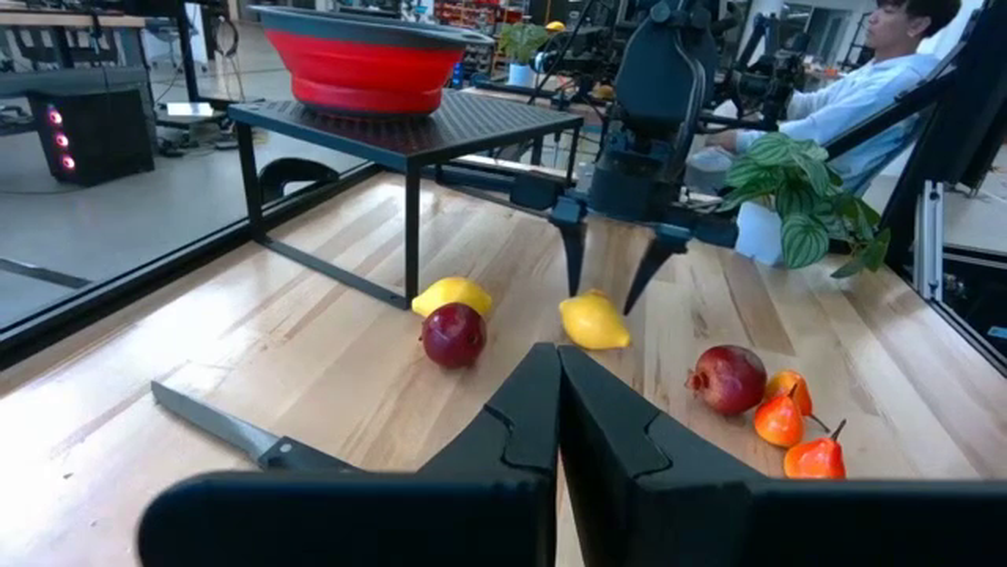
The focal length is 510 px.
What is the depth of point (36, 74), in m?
3.010
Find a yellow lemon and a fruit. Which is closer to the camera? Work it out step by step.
Yellow lemon: pixel (592, 322), depth ≈ 41.3 cm
Fruit: pixel (726, 380), depth ≈ 35.5 cm
Compare the depths: 35.5 < 41.3
Answer: fruit
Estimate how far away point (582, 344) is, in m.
0.421
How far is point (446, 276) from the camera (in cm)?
52.0
